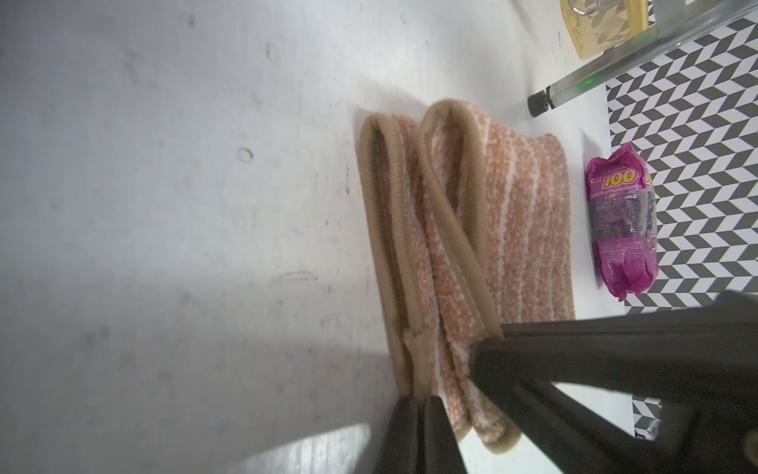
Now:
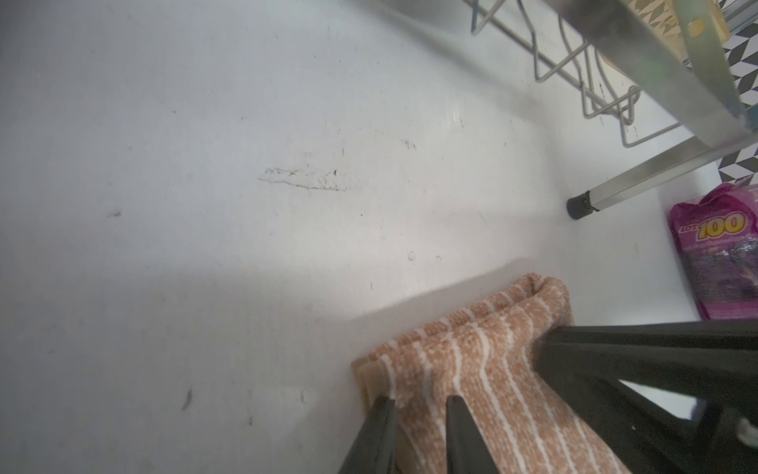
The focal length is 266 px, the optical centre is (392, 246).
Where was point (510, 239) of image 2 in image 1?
[488, 89]
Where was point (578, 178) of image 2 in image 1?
[538, 90]
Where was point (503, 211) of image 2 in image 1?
[487, 61]
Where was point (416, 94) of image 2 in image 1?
out of view
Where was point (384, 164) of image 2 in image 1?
out of view
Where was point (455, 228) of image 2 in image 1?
[449, 36]
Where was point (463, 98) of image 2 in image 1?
out of view
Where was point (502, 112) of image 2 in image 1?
out of view
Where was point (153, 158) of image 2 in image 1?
out of view
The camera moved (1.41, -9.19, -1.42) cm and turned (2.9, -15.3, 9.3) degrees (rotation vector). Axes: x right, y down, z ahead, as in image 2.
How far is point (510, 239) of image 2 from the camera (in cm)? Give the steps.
In image 1: (488, 89)
Lens distortion: small, but non-square pixels can throw off triangulation
Estimated depth ~ 16.5 cm
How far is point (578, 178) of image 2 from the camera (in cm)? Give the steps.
In image 1: (538, 90)
Lens distortion: small, but non-square pixels can throw off triangulation
Estimated depth ~ 22.0 cm
